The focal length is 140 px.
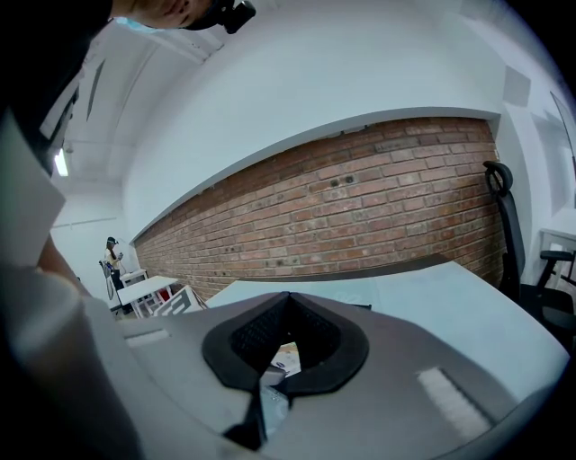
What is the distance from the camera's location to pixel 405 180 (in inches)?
19.18

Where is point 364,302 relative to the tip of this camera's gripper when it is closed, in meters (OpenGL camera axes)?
(0.256, -0.199, -0.283)

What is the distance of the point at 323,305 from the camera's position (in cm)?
8.2

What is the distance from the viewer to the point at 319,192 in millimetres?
636

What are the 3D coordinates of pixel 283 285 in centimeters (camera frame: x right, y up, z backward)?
(-3.2, -29.7, -66.6)

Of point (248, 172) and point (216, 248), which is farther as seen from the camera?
point (216, 248)

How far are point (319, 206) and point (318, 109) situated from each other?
0.433 metres

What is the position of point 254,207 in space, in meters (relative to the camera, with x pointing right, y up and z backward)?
(-0.210, 0.116, -0.775)

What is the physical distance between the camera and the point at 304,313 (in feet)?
0.274

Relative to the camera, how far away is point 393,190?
1.690ft

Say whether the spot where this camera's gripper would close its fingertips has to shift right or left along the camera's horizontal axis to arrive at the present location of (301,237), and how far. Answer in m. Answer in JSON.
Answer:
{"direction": "right", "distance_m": 0.064}

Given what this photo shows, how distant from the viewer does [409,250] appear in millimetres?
516

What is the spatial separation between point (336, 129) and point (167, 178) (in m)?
1.315

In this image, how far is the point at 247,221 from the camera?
0.807 meters

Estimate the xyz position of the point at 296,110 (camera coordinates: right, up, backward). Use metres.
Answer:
(0.028, 0.504, -0.477)

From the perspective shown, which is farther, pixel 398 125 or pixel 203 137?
pixel 203 137

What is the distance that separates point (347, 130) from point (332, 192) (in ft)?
1.027

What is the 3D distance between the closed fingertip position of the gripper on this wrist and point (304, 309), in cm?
2.9

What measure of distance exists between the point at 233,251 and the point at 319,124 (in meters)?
0.877

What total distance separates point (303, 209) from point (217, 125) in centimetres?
72.0

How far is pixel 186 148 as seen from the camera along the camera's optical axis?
0.758 m

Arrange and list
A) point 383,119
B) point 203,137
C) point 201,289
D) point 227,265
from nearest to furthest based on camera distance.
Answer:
point 383,119 → point 203,137 → point 227,265 → point 201,289

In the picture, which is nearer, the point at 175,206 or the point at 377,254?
the point at 377,254

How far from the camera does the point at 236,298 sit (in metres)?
0.615

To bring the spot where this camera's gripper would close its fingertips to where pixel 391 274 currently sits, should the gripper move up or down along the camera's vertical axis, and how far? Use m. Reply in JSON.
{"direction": "down", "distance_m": 0.145}

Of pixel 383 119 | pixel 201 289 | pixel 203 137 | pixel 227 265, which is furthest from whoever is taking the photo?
pixel 201 289

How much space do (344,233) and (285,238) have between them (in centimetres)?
30.5
